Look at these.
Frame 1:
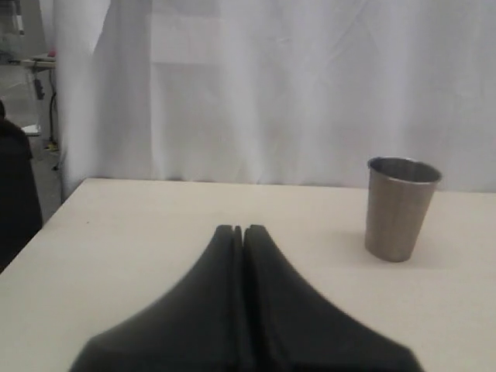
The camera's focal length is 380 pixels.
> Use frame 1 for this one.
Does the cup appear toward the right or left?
right
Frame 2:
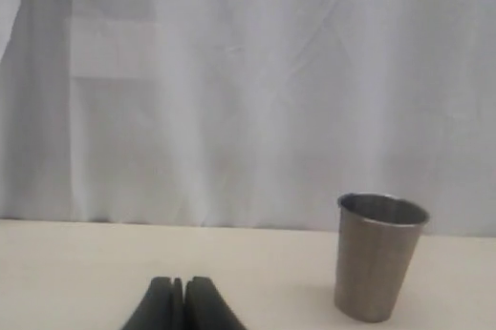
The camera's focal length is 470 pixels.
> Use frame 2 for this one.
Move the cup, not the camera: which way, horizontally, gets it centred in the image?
left
